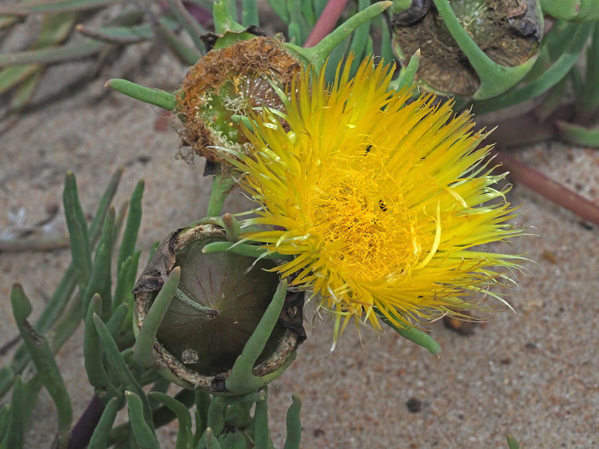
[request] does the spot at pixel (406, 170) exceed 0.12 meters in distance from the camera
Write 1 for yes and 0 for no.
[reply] 1
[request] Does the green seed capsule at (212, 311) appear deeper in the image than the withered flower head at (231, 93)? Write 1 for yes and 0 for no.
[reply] 0
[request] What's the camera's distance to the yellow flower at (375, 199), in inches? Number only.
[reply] 8.8
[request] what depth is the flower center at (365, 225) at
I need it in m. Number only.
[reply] 0.222
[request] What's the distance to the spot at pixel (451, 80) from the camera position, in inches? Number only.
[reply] 10.4
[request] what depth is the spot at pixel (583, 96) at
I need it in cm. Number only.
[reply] 32.7
